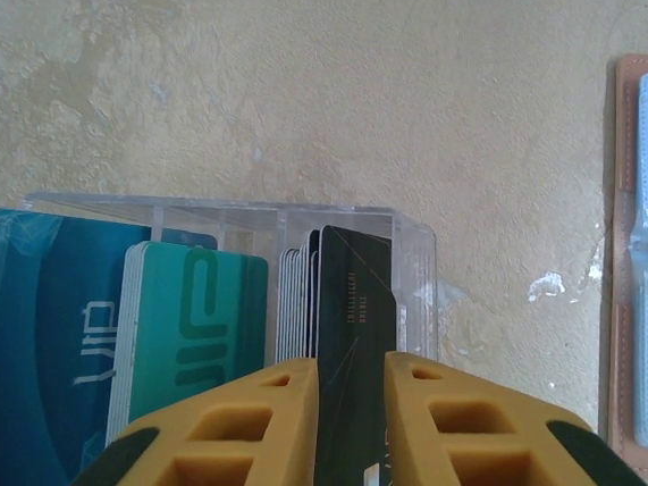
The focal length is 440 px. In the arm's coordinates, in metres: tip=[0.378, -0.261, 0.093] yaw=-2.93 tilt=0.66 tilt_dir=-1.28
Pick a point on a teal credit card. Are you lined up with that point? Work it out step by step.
Teal credit card: pixel (191, 337)
Going straight down, the gripper lands at: (354, 356)
Error right in the image: about -0.044 m
Error up in the image: about 0.004 m
Image right, in the arm's axes = (cos(yaw), sin(yaw)) = (cos(-2.93), sin(-2.93)) = (-0.978, -0.210)
Image up, in the arm's axes = (-sin(yaw), cos(yaw)) = (0.210, -0.978)
Move = error right * image right + error up * image up = -0.044 * (-0.978, -0.210) + 0.004 * (0.210, -0.978) = (0.044, 0.005) m
Goal = tip + move = (0.378, -0.261) + (0.044, 0.005) = (0.422, -0.256) m
Distance to move = sqrt(0.044^2 + 0.005^2) = 0.044 m
Lined up (within 0.02 m)? 0.044 >= 0.02, so no
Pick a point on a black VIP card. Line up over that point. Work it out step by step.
Black VIP card: pixel (356, 304)
Going straight down, the gripper lands at: (354, 356)
Error right in the image: about 0.000 m
Error up in the image: about 0.013 m
Image right, in the arm's axes = (cos(yaw), sin(yaw)) = (cos(-2.93), sin(-2.93)) = (-0.978, -0.210)
Image up, in the arm's axes = (-sin(yaw), cos(yaw)) = (0.210, -0.978)
Move = error right * image right + error up * image up = 0.000 * (-0.978, -0.210) + 0.013 * (0.210, -0.978) = (0.003, -0.013) m
Goal = tip + move = (0.378, -0.261) + (0.003, -0.013) = (0.381, -0.274) m
Distance to move = sqrt(0.003^2 + (-0.013)^2) = 0.013 m
Lined up to begin with (within 0.02 m)? 0.013 < 0.02, so yes
